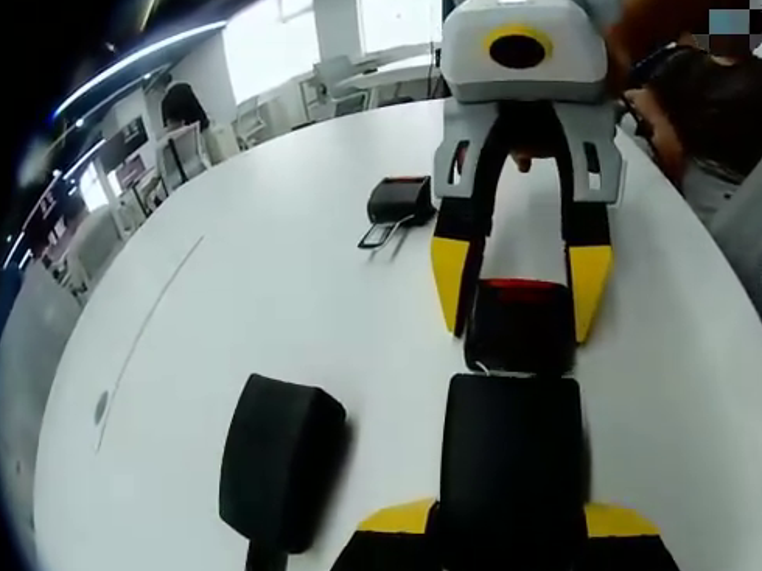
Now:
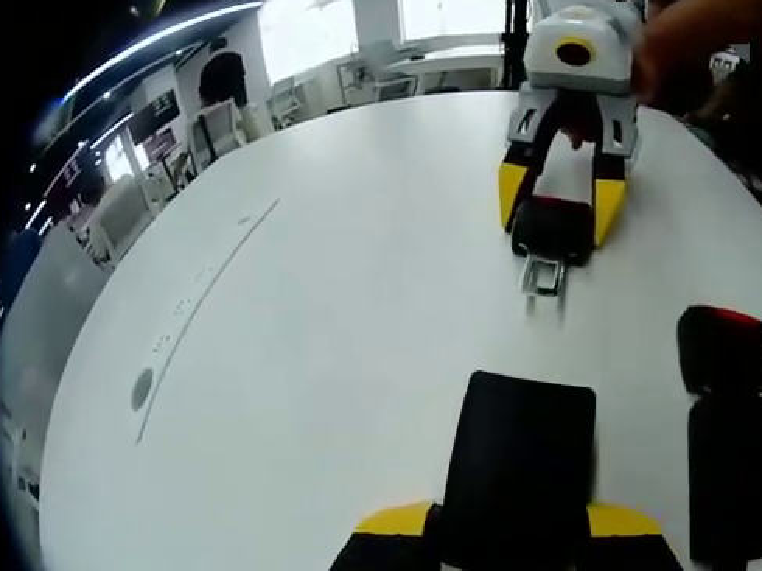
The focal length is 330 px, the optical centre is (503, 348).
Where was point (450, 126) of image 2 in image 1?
[353, 144]
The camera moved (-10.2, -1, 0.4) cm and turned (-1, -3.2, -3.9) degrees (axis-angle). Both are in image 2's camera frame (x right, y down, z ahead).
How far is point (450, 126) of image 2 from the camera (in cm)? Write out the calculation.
Same point in image 1: (353, 144)
Lens distortion: too large to triangulate
Depth by eye ≈ 37.2 cm
